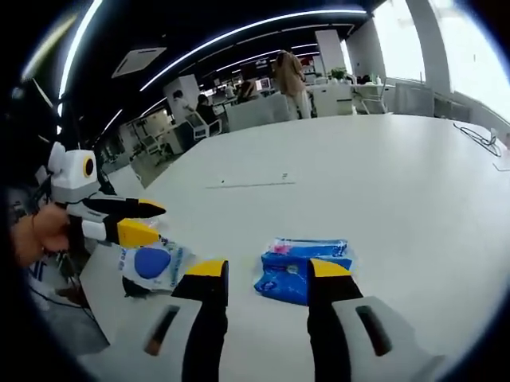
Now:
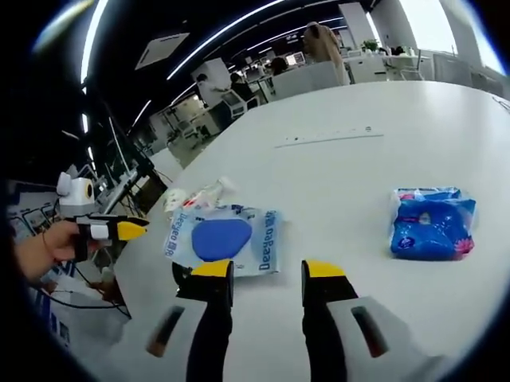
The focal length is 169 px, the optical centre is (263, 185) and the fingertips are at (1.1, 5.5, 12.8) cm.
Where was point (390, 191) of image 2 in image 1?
[273, 240]
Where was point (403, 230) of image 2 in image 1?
[272, 275]
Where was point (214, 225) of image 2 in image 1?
[148, 252]
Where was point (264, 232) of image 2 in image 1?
[176, 262]
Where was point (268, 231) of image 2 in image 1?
[177, 261]
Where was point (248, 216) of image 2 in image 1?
[169, 249]
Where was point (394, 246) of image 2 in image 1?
[257, 286]
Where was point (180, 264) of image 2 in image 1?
[127, 278]
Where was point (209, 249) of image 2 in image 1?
[145, 269]
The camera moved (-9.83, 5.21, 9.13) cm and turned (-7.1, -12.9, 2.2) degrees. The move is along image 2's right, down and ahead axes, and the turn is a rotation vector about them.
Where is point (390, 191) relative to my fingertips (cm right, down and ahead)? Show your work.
Match in image 1: (273, 240)
Lens distortion: too large to triangulate
Estimated depth ≈ 20.1 cm
Right of the camera ≈ 19.0 cm
Down from the camera ≈ 0.8 cm
From the fingertips = (right, down, depth) - fingertips = (19.0, 0.8, 20.1) - (1.1, 5.5, 12.8) = (17.9, -4.7, 7.3) cm
If I closed now, would that point be between the fingertips? no
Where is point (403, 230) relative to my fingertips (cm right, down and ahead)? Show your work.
Match in image 1: (272, 275)
Lens distortion: too large to triangulate
Estimated depth ≈ 14.2 cm
Right of the camera ≈ 16.5 cm
Down from the camera ≈ 5.3 cm
From the fingertips = (right, down, depth) - fingertips = (16.5, 5.3, 14.2) - (1.1, 5.5, 12.8) = (15.4, -0.2, 1.4) cm
If I closed now, would that point be between the fingertips? no
